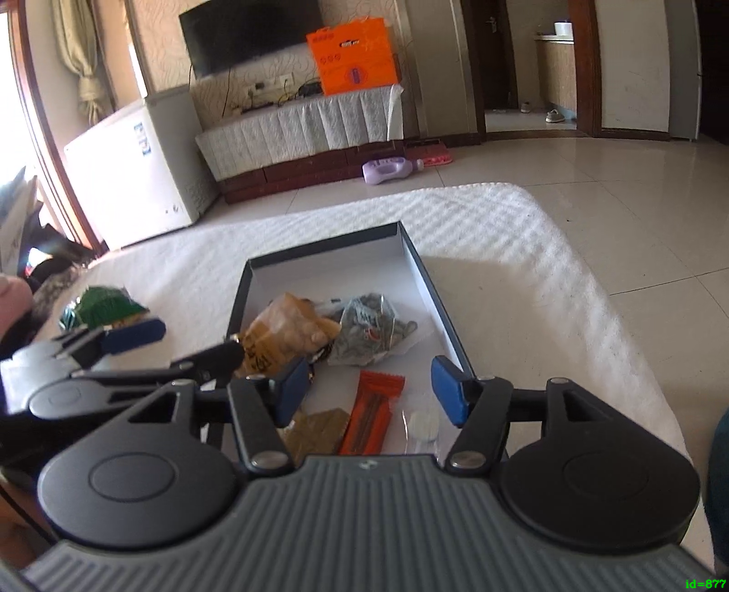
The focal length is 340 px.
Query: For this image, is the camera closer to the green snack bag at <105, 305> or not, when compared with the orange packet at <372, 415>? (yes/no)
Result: No.
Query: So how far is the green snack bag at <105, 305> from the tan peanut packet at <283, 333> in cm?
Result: 28.1
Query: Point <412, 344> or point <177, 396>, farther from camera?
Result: point <412, 344>
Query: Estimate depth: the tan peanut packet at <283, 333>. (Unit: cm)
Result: 23.2
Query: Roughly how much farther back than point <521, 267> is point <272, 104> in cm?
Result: 163.9
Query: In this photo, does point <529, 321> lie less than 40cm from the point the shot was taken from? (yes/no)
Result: Yes.
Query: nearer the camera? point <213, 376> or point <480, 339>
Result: point <213, 376>
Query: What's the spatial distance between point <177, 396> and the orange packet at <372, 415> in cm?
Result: 15.2
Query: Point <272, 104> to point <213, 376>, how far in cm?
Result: 223.2
